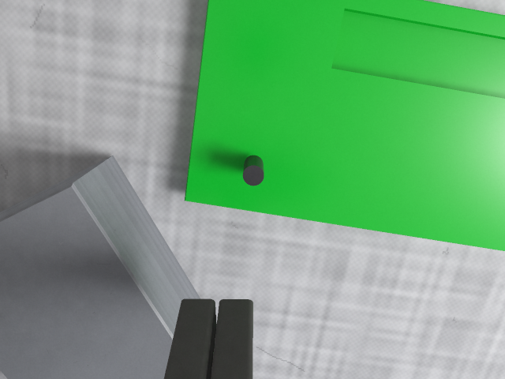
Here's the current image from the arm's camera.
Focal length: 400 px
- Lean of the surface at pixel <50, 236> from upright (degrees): 90
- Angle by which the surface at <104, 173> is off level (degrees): 90
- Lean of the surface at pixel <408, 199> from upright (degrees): 90
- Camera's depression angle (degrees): 71
